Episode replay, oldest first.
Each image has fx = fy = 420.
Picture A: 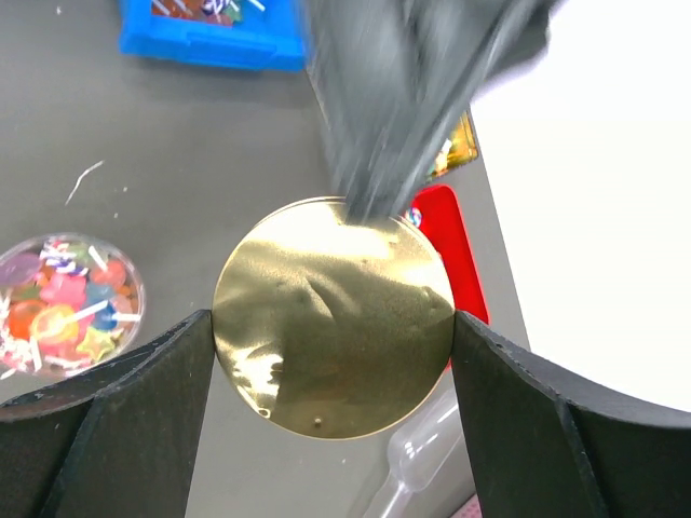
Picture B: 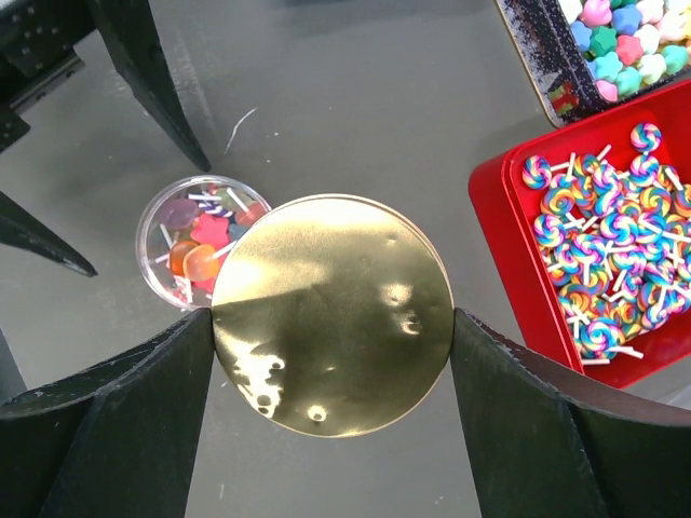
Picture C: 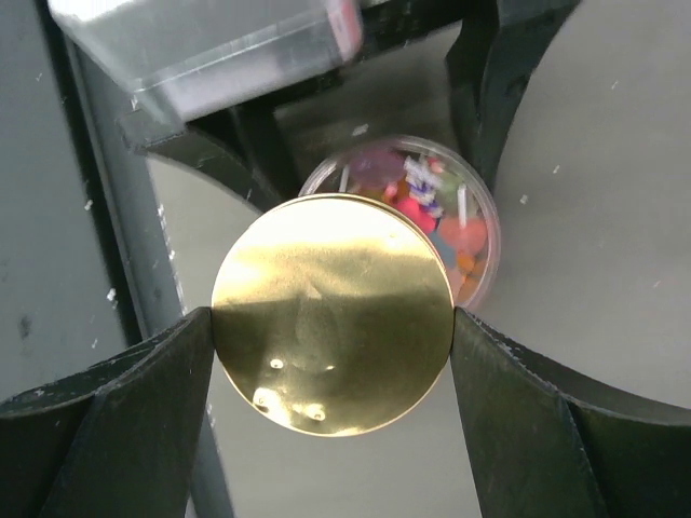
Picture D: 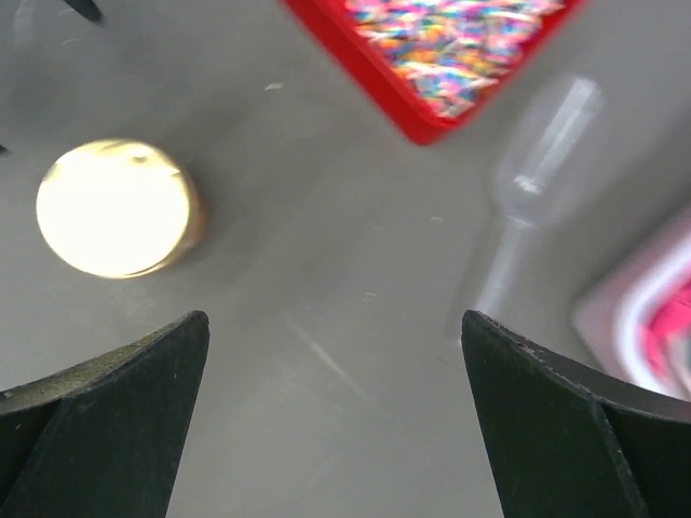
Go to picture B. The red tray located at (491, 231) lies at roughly 323 millimeters from the camera.
